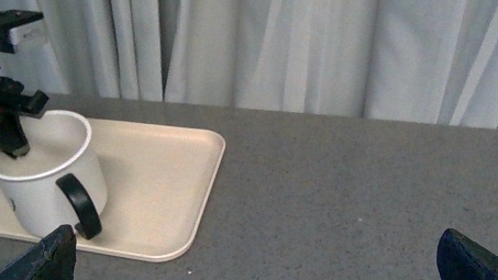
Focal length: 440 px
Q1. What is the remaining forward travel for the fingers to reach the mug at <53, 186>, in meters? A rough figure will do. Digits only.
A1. 0.23

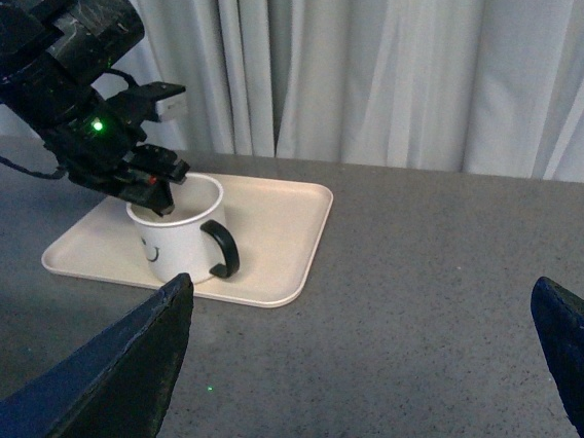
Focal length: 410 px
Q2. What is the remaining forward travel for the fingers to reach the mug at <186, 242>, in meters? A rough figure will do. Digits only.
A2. 0.24

